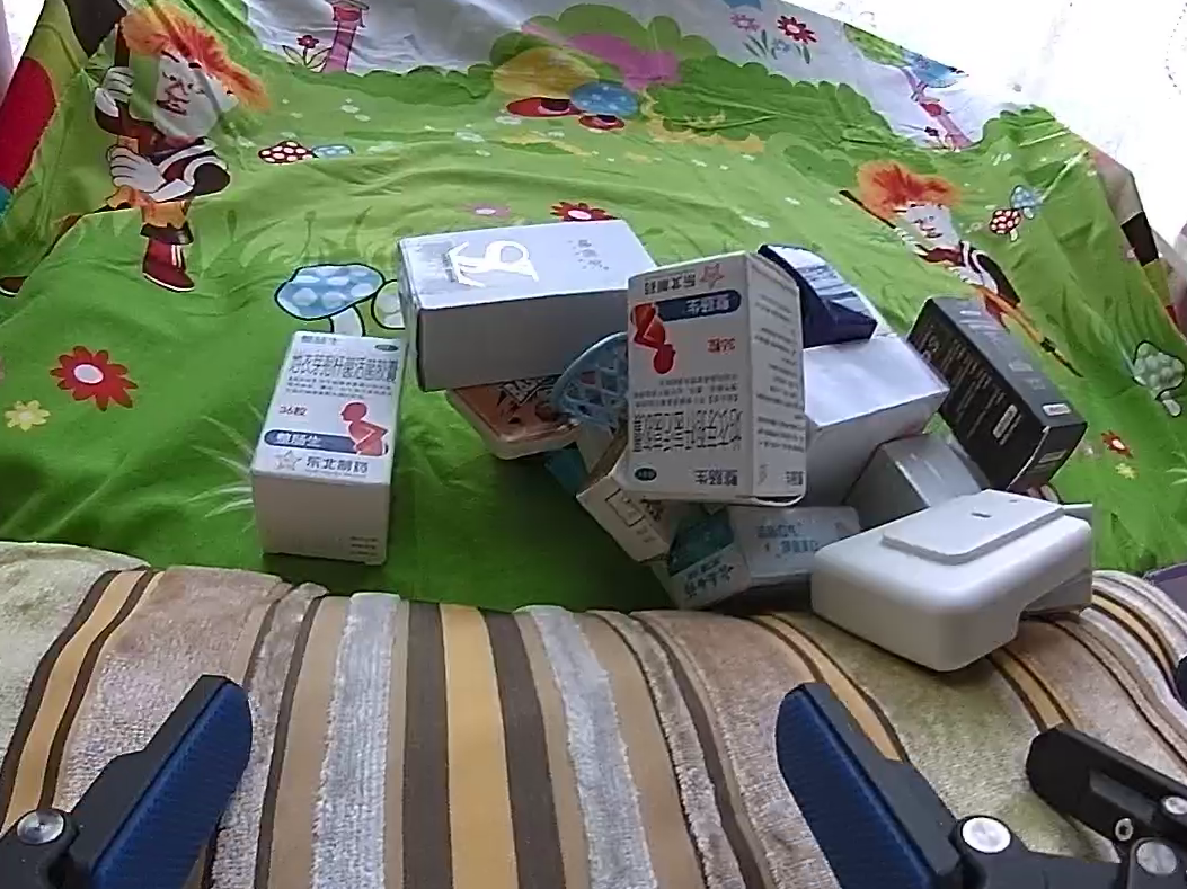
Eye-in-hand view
Measured across, the white carton at (331, 418) comes to 1.6 inches.
Between the white carton at (331, 418) and the green cartoon sheet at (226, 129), the one closer to the camera is the white carton.
The white carton at (331, 418) and the green cartoon sheet at (226, 129) sit about 12.2 inches from each other.
